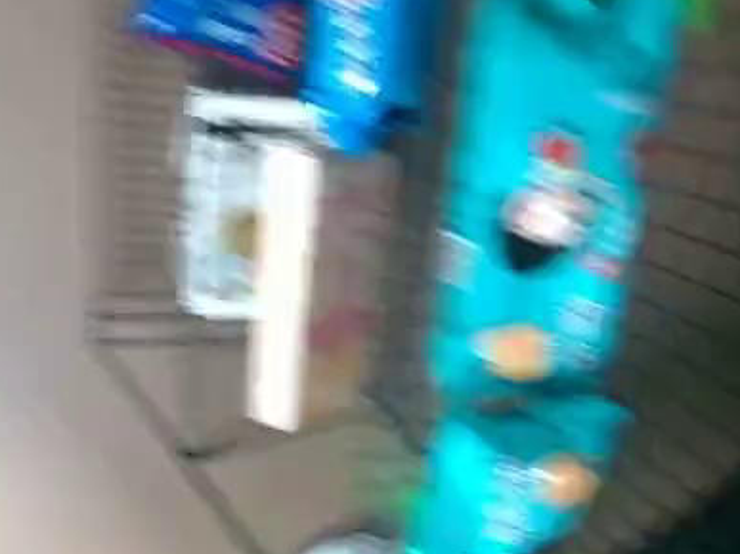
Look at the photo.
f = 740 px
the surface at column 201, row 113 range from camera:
0.51 m
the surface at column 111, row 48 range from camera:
0.51 m
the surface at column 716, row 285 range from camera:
0.76 m
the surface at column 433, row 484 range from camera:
0.31 m
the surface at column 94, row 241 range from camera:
0.54 m
